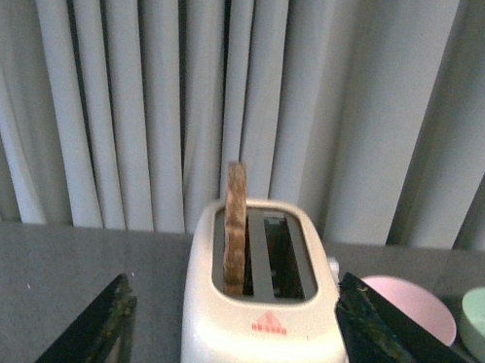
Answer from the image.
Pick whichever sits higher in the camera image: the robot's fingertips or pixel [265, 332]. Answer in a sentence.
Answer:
The robot's fingertips are higher in the camera image.
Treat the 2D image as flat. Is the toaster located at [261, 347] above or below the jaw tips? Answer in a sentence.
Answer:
In the 2D image, the toaster located at [261, 347] is below the jaw tips.
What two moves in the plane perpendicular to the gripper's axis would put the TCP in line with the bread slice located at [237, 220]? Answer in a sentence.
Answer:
To line the gripper up with the bread slice located at [237, 220] in its own frame, it should move 1.1 in right and 4.2 in down.
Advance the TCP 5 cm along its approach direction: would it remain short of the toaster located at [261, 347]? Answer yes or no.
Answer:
yes
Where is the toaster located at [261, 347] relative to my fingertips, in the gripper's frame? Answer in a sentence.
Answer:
Measured from the fingertips in the gripper's frame, the toaster located at [261, 347] lies 1.5 in right, 6.1 in down and 4.0 in forward.
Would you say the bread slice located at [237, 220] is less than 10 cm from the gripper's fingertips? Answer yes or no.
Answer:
no
